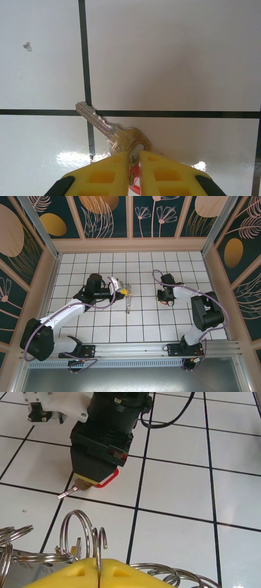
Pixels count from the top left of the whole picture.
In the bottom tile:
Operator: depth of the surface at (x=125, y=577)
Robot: I'd say 7.9 centimeters.
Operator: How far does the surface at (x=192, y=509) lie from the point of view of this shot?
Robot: About 37.8 centimeters.
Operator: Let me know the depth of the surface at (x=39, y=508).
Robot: The camera is 35.3 centimeters from the surface at (x=39, y=508).
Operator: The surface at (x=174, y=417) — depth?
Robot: It's 51.5 centimeters away.
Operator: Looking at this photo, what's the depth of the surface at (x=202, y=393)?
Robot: The camera is 58.1 centimeters from the surface at (x=202, y=393).
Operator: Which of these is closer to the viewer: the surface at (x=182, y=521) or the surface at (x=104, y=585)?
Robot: The surface at (x=104, y=585) is closest.
